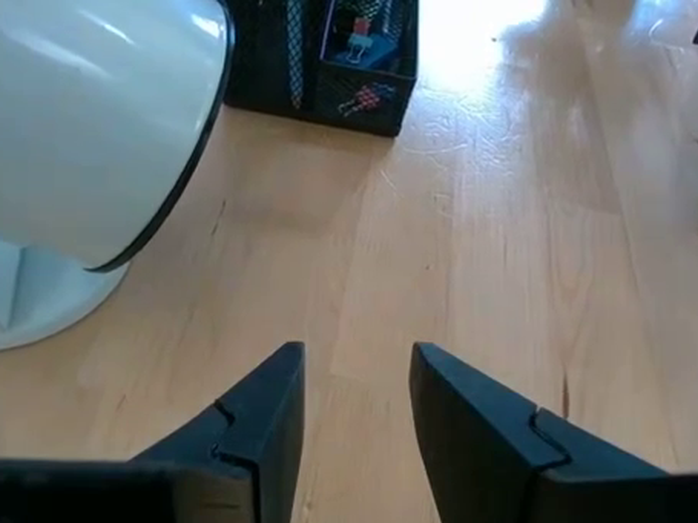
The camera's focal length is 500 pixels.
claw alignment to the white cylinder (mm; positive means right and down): -78, -54
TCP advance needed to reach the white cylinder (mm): 32
